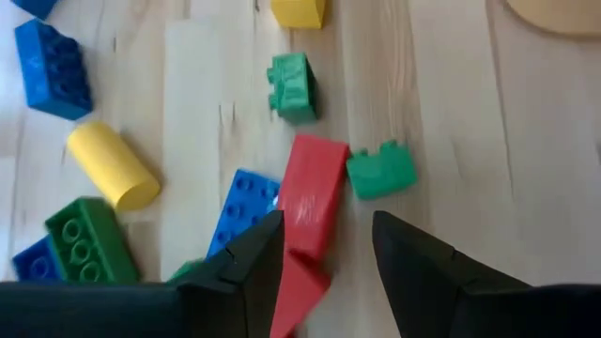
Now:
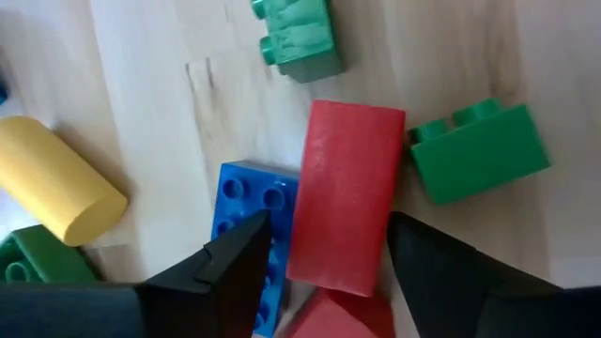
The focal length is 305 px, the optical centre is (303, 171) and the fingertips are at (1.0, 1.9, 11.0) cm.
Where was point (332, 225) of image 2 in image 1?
[300, 211]
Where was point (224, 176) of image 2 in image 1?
[238, 176]
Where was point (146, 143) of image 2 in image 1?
[182, 151]
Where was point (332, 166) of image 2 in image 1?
[303, 175]
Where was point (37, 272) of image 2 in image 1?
[88, 227]
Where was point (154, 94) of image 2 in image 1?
[194, 121]
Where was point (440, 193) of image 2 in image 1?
[362, 194]
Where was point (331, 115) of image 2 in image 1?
[306, 145]
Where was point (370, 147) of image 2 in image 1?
[326, 165]
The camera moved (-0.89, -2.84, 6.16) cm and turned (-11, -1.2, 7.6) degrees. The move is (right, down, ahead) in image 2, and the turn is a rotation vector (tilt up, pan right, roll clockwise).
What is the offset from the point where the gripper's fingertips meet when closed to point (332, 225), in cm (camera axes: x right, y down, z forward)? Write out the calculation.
Same point in image 1: (300, 211)
Lens distortion: small
Without the rotation = (300, 211) rotated by (11, 1.2, -7.6) degrees = (308, 152)
Shift in y = 152 − 225 = -73 px
Pixels from centre = 152 − 171 = -19 px
Depth = (focal length × move down − pixels from centre × move ahead) ÷ shift = (305 × (-2.84) − (-19) × 6.16) ÷ (-73) = (-866.2 − (-117.04)) ÷ (-73) = -749.16 ÷ (-73) = 10.3 cm
Right of the camera = (x − centre x) × depth ÷ focal length = (332 − 303) × 10.3 ÷ 305 = 1.0 cm
Down from the camera = (y − centre y) × depth ÷ focal length = (225 − 171) × 10.3 ÷ 305 = 1.8 cm
Offset = (right, down, depth) − fingertips = (1.0, 1.8, 10.3) − (1.0, 1.9, 11.0) = (0.0, -0.1, -0.7) cm
Between the fingers? yes
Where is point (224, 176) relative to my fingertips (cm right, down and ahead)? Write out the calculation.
Same point in image 1: (238, 176)
Lens distortion: small
Without the rotation = (238, 176) rotated by (11, 1.2, -7.6) degrees = (241, 125)
Shift in y = 125 − 176 = -51 px
Pixels from centre = 125 − 171 = -46 px
Depth = (focal length × move down − pixels from centre × move ahead) ÷ shift = (305 × (-2.84) − (-46) × 6.16) ÷ (-51) = (-866.2 − (-283.36)) ÷ (-51) = -582.84 ÷ (-51) = 11.4 cm
Right of the camera = (x − centre x) × depth ÷ focal length = (224 − 303) × 11.4 ÷ 305 = -3.0 cm
Down from the camera = (y − centre y) × depth ÷ focal length = (176 − 171) × 11.4 ÷ 305 = 0.2 cm
Offset = (right, down, depth) − fingertips = (-3.0, 0.2, 11.4) − (1.0, 1.9, 11.0) = (-4.0, -1.7, 0.4) cm
Between the fingers? maybe
